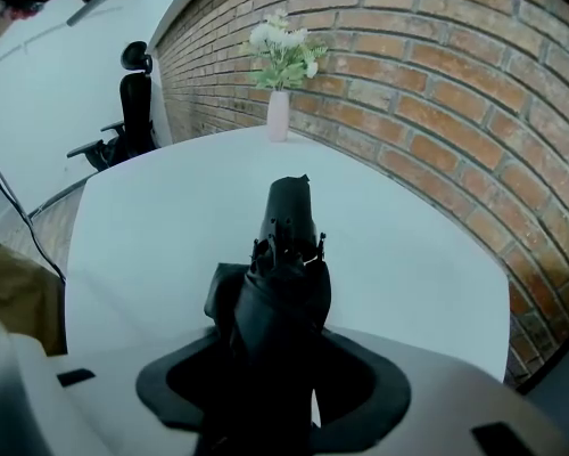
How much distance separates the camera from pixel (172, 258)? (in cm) 17.5
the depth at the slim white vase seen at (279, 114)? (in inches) 15.8
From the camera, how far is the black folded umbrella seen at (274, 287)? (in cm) 7.7
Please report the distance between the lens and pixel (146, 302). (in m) 0.135
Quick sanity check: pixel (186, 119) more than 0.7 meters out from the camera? yes
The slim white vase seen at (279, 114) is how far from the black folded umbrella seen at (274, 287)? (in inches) 17.9
